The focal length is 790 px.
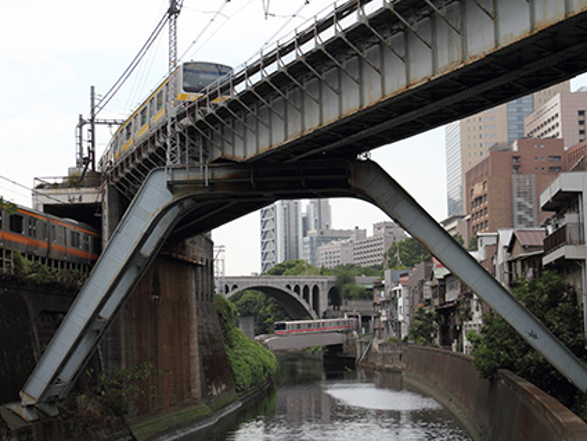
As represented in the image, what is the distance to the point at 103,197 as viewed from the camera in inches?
1631

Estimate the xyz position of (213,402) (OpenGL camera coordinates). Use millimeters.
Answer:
(-4895, -11192, -48449)

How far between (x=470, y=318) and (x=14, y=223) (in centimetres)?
4311

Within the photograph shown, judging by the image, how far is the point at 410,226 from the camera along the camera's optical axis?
82.7 feet

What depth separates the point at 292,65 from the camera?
23.4 m

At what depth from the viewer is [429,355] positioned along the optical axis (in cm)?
6516

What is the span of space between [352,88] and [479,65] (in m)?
5.29

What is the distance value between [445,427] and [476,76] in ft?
90.6

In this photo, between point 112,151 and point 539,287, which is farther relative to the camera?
point 112,151

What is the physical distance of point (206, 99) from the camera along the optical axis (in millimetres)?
28623

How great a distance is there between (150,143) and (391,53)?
16.4 m

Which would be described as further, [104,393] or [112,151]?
[112,151]

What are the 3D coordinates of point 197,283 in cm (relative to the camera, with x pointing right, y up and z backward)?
(-630, -412, -5158)

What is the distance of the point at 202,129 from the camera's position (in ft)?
96.0

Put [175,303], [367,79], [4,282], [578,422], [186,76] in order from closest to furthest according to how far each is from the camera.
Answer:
1. [578,422]
2. [367,79]
3. [4,282]
4. [186,76]
5. [175,303]

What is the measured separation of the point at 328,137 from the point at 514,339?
1356 cm

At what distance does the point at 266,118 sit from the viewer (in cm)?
2617

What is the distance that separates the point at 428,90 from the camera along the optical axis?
64.1ft

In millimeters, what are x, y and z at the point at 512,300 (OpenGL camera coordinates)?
(6522, -2367, -23588)

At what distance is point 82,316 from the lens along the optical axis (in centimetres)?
2798

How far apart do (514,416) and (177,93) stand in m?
19.8

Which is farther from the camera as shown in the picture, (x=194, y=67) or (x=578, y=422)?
(x=194, y=67)

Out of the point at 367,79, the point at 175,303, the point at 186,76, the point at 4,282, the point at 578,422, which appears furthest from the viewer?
the point at 175,303
